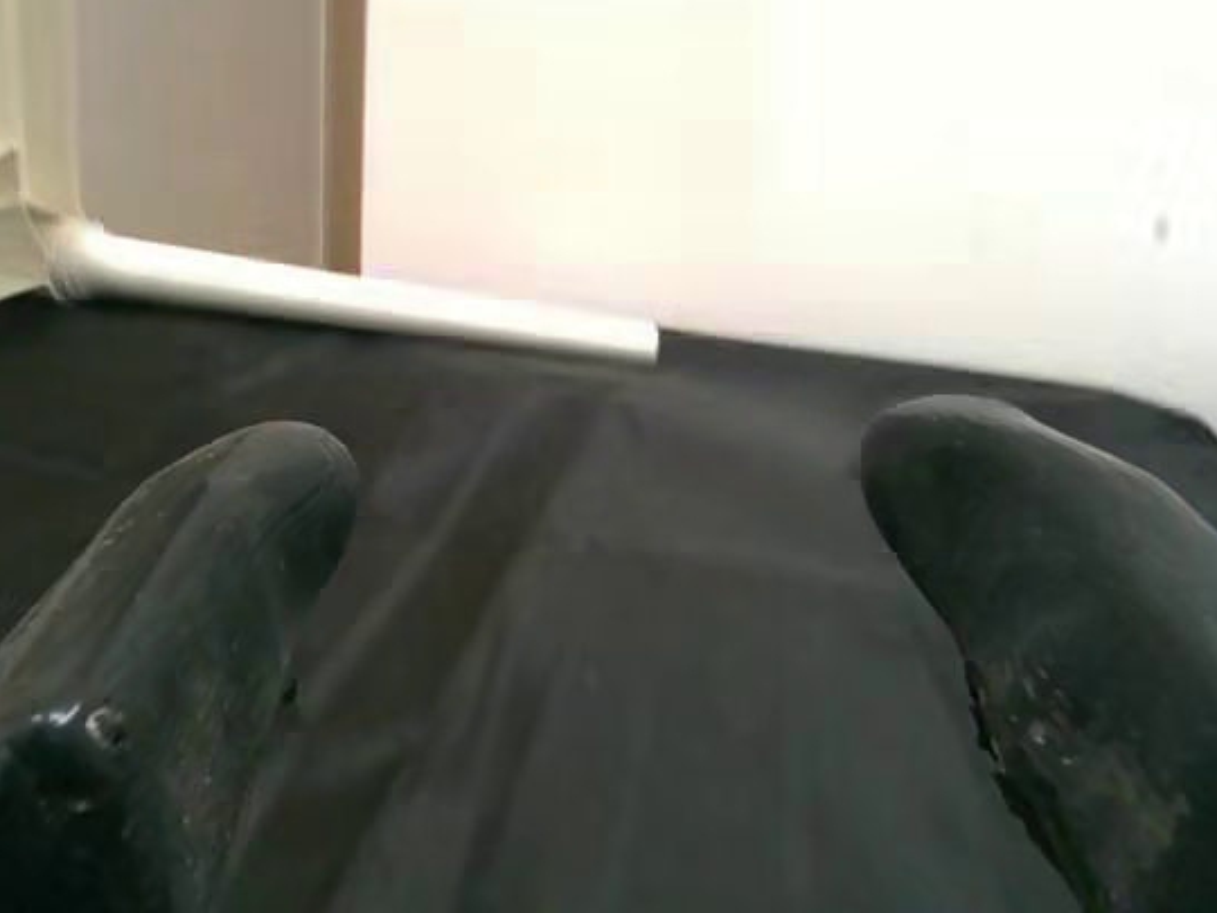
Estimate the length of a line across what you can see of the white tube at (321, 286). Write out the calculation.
Real span: about 34.6 cm
Edges: (49, 257), (651, 323)
Span in the image = sqrt((651 - 49)^2 + (323 - 257)^2) = 606 px
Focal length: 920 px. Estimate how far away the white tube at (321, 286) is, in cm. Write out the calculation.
Distance from the camera = focal length * real span / span in the image = 920 * 34.6 / 606 = 52.5 cm
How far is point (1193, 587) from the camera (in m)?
0.061
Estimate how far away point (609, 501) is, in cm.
36.0
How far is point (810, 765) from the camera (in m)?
0.227
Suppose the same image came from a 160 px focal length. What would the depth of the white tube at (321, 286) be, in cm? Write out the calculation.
Distance from the camera = focal length * real span / span in the image = 160 * 34.6 / 606 = 9.1 cm
